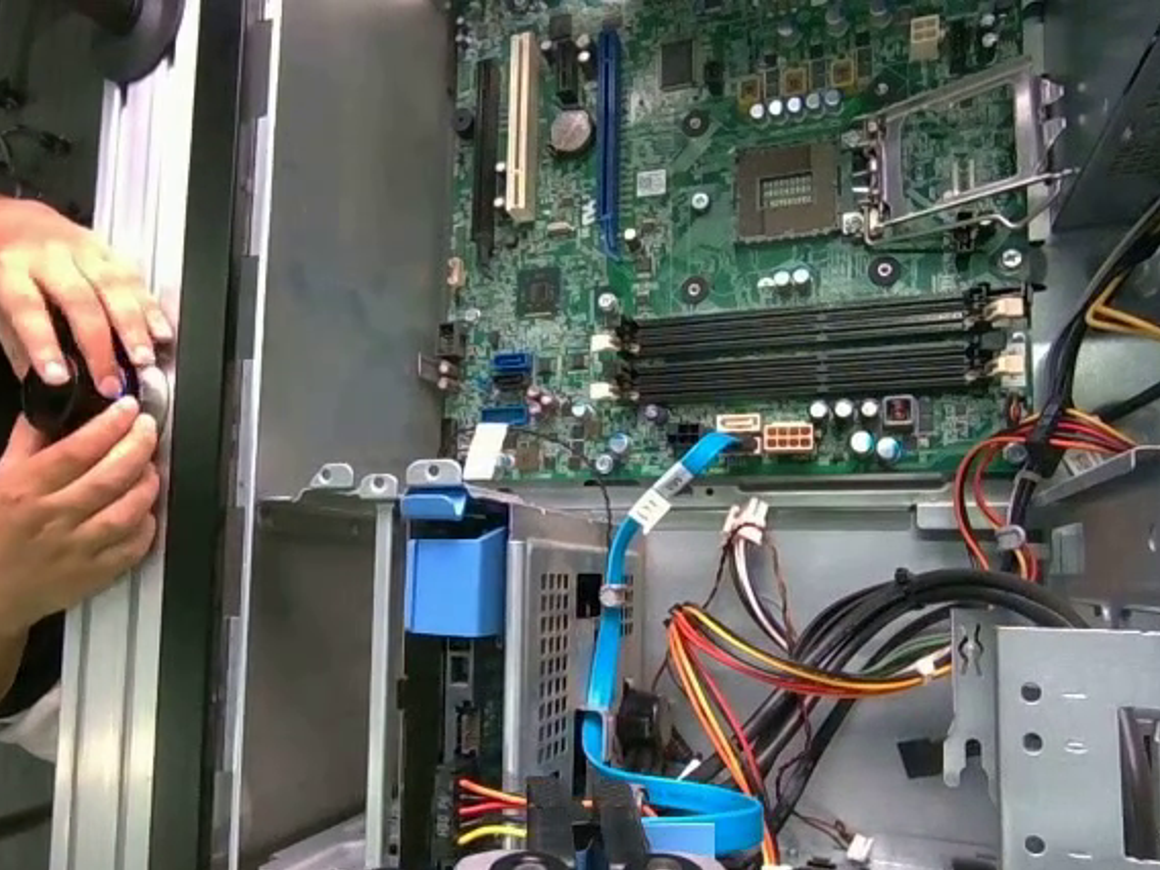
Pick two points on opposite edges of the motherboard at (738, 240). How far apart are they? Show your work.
Physical span: about 24.4 cm
Edges: (452, 240), (1028, 240)
Apparent span = 1028 - 452 = 576 px
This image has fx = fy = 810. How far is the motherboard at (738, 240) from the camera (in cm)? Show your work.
Distance = focal length * physical span / apparent span = 810 * 24.4 / 576 = 34.3 cm
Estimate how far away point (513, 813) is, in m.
0.208
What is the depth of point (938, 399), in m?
0.305
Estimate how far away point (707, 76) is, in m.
0.342
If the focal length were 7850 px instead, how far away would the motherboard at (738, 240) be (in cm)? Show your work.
Distance = focal length * physical span / apparent span = 7850 * 24.4 / 576 = 332.5 cm
